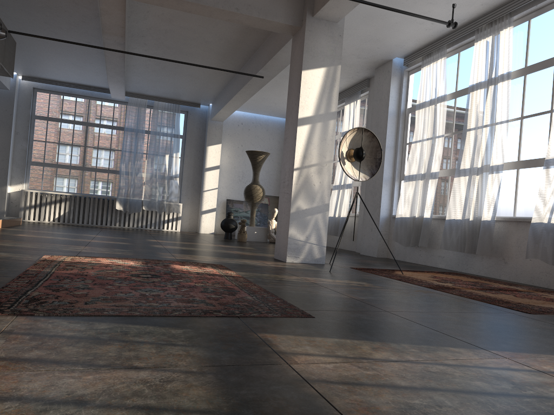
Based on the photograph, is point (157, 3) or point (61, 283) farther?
point (157, 3)

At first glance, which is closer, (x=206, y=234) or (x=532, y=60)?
(x=532, y=60)

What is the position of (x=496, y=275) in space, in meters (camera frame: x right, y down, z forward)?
(2.83, 0.82, 6.78)

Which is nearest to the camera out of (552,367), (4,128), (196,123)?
(552,367)

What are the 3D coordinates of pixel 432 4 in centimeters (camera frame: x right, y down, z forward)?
(201, -318, 712)

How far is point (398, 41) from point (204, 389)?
8.27 metres

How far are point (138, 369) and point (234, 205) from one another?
13734mm

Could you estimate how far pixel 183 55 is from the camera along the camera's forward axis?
409 inches

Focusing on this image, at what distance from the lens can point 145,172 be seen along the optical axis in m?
14.5

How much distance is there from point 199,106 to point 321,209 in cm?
918

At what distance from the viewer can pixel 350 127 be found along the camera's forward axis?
11669 mm

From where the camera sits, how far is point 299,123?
6.70 m

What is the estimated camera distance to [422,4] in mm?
7162

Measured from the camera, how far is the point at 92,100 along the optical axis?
45.7 ft

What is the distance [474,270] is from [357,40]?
4599 mm

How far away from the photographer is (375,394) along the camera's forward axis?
1.63 m

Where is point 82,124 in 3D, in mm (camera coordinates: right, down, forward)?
(-6219, -2706, 13859)

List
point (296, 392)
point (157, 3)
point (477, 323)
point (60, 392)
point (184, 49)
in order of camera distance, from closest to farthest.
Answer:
point (60, 392)
point (296, 392)
point (477, 323)
point (157, 3)
point (184, 49)

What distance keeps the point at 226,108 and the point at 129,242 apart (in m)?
5.92

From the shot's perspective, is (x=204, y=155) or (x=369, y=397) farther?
(x=204, y=155)

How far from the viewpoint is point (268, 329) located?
96.9 inches

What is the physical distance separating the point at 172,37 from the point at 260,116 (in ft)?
21.3

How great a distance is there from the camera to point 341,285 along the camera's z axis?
4592 mm
